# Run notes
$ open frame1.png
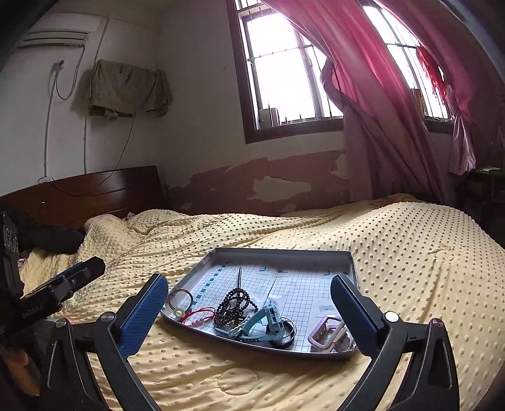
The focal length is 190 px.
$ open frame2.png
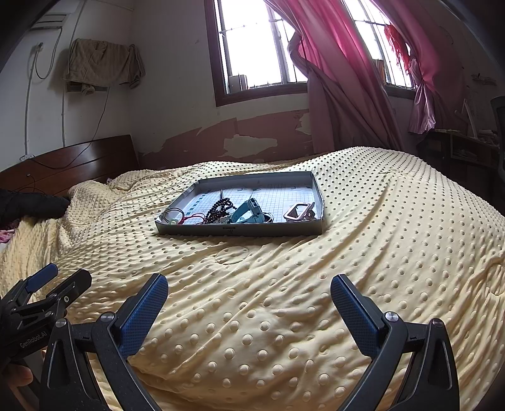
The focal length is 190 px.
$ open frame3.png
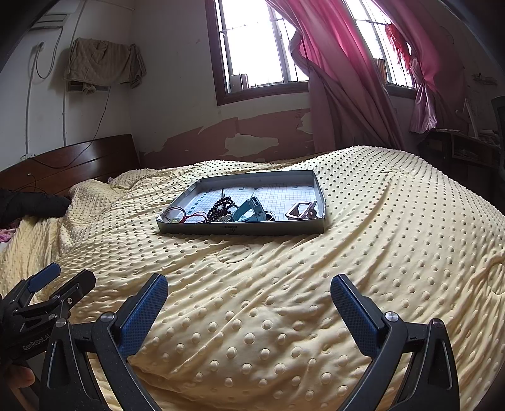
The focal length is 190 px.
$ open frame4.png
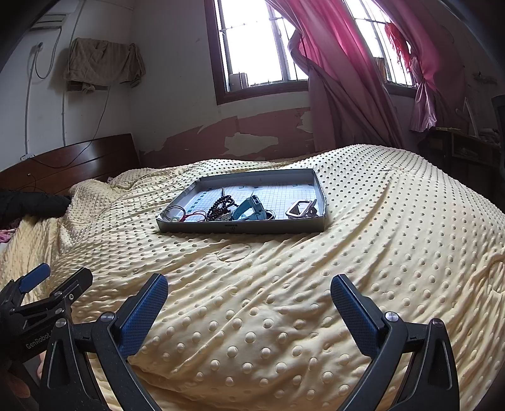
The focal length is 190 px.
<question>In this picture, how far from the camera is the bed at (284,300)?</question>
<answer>18.8 cm</answer>
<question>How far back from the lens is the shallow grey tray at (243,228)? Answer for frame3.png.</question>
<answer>33.9 cm</answer>
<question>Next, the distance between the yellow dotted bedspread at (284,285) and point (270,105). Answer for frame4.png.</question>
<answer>122.4 cm</answer>
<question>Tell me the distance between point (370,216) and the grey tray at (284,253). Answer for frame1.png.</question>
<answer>30.3 cm</answer>
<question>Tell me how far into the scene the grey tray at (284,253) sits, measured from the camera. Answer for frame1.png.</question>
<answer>44.5 cm</answer>
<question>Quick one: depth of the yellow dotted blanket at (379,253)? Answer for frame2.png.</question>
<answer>21.5 cm</answer>
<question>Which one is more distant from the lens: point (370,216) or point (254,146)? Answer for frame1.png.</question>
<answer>Point (254,146)</answer>
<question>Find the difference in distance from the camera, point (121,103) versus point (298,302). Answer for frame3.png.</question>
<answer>102.5 cm</answer>
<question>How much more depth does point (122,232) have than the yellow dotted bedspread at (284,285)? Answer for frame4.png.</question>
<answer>18.6 cm</answer>
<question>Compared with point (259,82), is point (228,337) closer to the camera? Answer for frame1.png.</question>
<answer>Yes</answer>
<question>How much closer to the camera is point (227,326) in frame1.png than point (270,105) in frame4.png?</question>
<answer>82.0 cm</answer>
